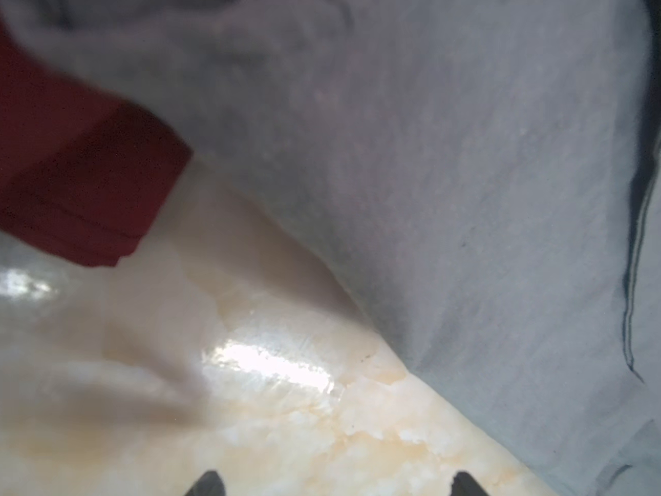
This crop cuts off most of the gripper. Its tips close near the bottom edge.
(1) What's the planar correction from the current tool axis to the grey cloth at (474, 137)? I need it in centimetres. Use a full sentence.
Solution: In gripper coordinates, pointing the fingers straight at the grey cloth at (474, 137) calls for a shift of 3.7 centimetres right and 8.2 centimetres up.
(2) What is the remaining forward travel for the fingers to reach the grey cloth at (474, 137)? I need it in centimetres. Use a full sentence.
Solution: The forward offset of the grey cloth at (474, 137) from the gripper's fingertips along the tool axis is 3.4 centimetres.
